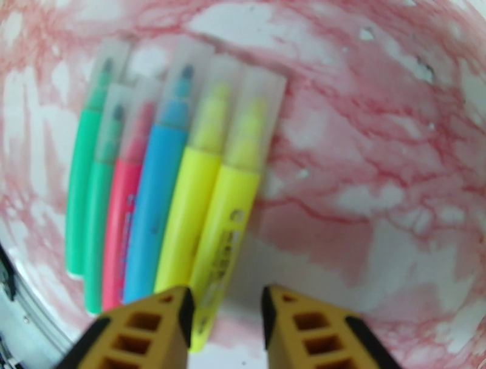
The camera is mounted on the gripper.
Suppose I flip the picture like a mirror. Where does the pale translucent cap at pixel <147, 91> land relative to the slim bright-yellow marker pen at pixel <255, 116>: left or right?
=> Right
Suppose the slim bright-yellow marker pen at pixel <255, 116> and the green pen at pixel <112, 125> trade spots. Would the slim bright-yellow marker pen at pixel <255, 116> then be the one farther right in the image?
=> No
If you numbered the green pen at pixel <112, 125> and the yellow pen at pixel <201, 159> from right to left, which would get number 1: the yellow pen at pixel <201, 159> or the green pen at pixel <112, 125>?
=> The yellow pen
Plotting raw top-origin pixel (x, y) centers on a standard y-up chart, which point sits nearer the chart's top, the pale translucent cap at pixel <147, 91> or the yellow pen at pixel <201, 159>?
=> The yellow pen
